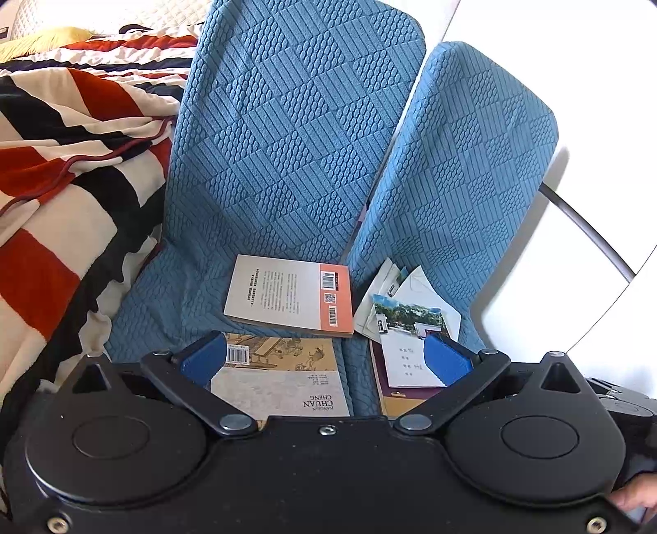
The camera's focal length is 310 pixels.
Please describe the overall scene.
A black gripper with blue fingertips is reaching toward books and loose cards lying on a blue quilted surface. A blanket with red, black and cream stripes is bunched up on the left, and a plain white surface fills the right side. Part of a person's hand shows at the lower right edge.
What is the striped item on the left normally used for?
It looks like a blanket, which is normally used to keep someone warm.
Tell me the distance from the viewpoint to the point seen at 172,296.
44.4 cm, roughly.
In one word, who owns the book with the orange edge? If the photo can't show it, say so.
Unknown
